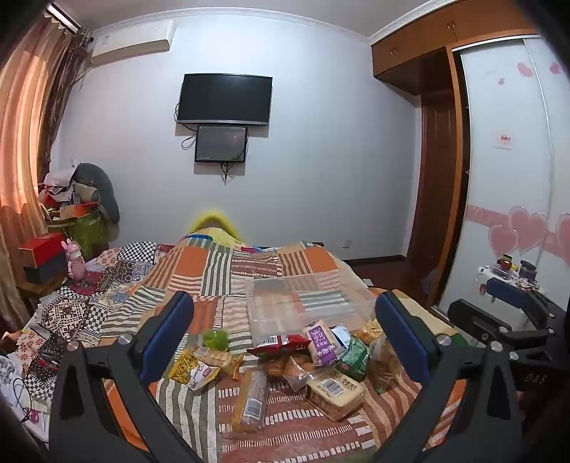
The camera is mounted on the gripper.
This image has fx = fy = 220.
Question: Between the spot at (470, 247) and the spot at (223, 376), what's the distance, in meters?
Answer: 1.42 metres.

Question: Between the spot at (411, 244) and the spot at (310, 44), how far is it, in meters?
Answer: 2.40 metres.

Question: Distance of the spot at (223, 376) from the lens, in meters?
Answer: 0.30 metres.

Question: The spot at (193, 238) from the spot at (234, 185), distance, in meters?
Answer: 0.85 metres.

